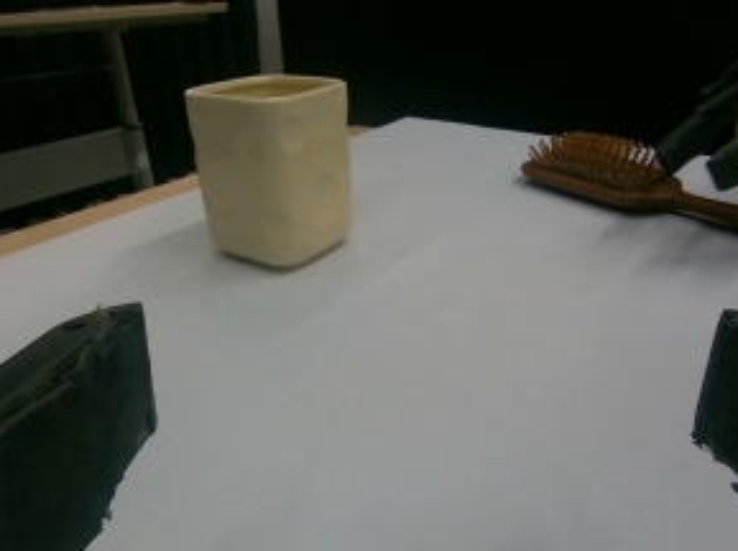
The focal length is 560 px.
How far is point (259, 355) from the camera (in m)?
0.287
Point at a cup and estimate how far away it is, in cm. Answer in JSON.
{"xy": [269, 164], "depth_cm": 32.8}
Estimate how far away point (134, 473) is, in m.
0.219
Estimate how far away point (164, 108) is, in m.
2.232
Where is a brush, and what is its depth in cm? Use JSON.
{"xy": [621, 164], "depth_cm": 45.0}
